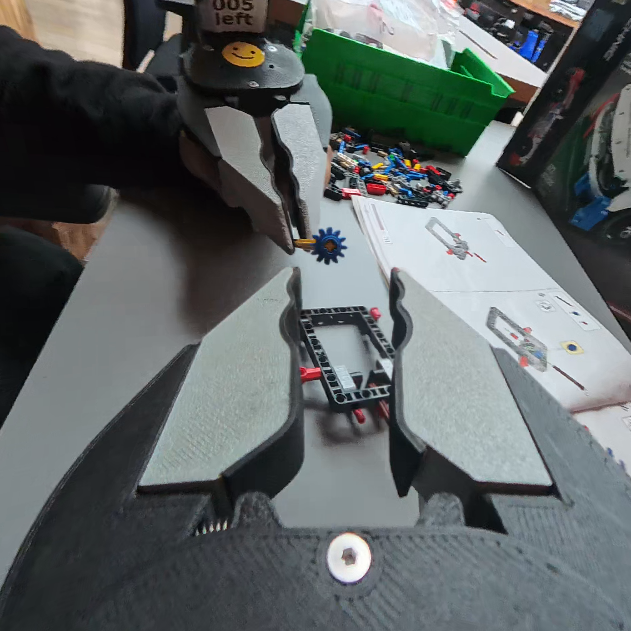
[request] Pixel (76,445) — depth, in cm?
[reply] Approximately 18.9 cm.
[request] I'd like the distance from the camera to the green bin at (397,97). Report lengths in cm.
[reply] Approximately 47.7 cm.
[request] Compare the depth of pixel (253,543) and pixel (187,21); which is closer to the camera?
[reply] Pixel (253,543).
